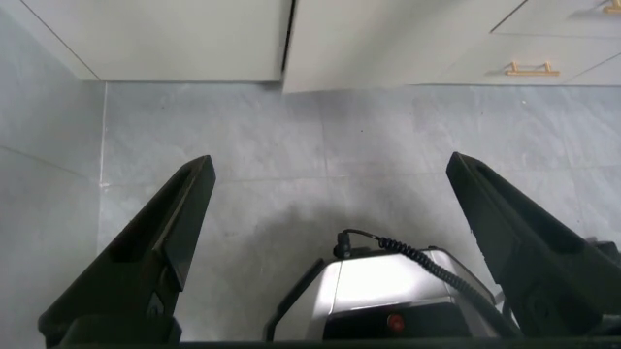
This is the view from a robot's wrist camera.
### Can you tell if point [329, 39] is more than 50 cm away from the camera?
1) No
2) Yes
2

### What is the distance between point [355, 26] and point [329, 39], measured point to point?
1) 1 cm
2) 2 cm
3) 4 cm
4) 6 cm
4

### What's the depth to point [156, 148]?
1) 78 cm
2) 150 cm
1

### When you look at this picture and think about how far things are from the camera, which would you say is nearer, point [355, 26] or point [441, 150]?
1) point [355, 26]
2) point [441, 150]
1

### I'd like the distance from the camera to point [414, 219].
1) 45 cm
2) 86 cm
2

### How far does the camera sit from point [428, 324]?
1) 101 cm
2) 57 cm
2

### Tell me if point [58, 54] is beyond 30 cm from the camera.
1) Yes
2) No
1

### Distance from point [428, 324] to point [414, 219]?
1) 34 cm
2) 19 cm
1

